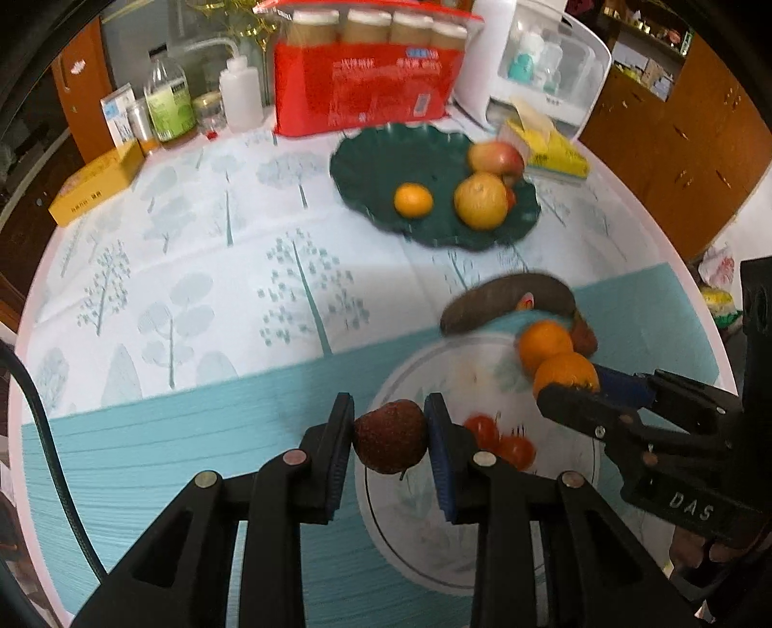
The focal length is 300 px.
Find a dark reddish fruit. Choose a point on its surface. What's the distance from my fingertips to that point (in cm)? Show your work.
Where the fingertips would meet: pixel (383, 405), depth ~ 13.1 cm
Dark reddish fruit: pixel (392, 435), depth ~ 10.0 cm
Forward = object depth - fingertip depth = 10.0 - 13.1 = -3.1 cm
Right of the fingertips ~ 0.3 cm
Down from the fingertips ~ 0.3 cm
Straight-line distance = sqrt(forward**2 + right**2 + down**2) = sqrt((-3.1)**2 + 0.3**2 + 0.3**2) = 3.1 cm
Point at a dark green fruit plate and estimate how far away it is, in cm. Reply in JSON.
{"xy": [371, 164], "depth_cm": 31.1}
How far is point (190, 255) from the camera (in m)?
0.238
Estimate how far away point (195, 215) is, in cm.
26.3
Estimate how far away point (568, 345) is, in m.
0.196
